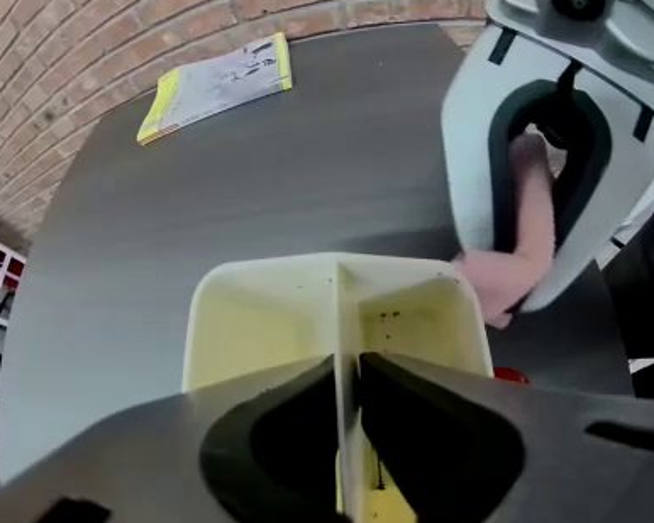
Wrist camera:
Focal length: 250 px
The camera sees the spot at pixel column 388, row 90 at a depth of 0.26 m.
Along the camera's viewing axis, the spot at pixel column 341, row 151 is 0.24 m out.
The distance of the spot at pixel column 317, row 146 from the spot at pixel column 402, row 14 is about 0.36 m.
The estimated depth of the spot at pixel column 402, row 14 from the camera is 0.32 m.
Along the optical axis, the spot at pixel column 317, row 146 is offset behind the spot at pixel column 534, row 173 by 0.17 m.
